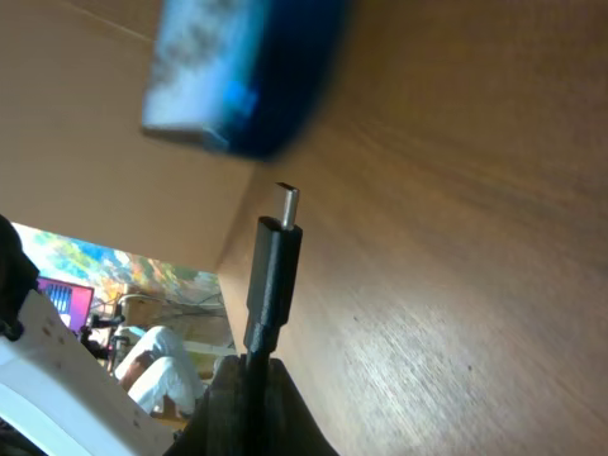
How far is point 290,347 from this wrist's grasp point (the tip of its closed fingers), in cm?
42.8

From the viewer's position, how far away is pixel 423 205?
0.373 m

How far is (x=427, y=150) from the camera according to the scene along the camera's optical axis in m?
0.388

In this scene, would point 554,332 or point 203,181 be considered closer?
point 554,332

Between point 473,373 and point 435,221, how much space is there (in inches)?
4.86

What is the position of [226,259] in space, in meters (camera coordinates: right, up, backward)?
(-0.161, -0.064, -0.833)

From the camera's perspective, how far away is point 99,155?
2.432ft

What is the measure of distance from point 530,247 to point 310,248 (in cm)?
28.8

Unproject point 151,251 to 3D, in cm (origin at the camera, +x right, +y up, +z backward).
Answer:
(-33.3, -5.1, -86.7)

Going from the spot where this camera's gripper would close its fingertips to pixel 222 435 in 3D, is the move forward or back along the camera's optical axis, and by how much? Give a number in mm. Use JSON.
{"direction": "back", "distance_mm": 35}

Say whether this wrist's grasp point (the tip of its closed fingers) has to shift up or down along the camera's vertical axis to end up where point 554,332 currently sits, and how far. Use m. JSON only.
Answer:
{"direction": "down", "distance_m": 0.025}

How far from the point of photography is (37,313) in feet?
0.823

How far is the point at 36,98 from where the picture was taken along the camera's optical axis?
2.191ft

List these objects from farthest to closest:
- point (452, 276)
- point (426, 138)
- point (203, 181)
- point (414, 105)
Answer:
1. point (203, 181)
2. point (414, 105)
3. point (426, 138)
4. point (452, 276)

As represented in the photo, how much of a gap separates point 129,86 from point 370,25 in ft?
1.384

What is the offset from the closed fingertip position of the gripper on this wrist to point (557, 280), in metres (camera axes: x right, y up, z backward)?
(0.159, 0.004, -0.163)

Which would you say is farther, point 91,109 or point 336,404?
point 91,109

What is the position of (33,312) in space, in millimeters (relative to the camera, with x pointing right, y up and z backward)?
(-175, -55, -248)

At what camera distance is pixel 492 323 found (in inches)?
11.24

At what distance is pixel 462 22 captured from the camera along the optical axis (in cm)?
39.2

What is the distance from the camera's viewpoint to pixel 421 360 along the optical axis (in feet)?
1.077

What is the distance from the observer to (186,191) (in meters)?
0.821

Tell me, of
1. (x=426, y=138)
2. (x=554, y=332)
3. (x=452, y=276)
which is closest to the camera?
(x=554, y=332)

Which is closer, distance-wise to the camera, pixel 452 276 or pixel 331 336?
pixel 452 276

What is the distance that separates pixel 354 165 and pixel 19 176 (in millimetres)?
640

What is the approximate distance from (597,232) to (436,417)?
160mm

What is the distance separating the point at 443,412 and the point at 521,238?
0.130m
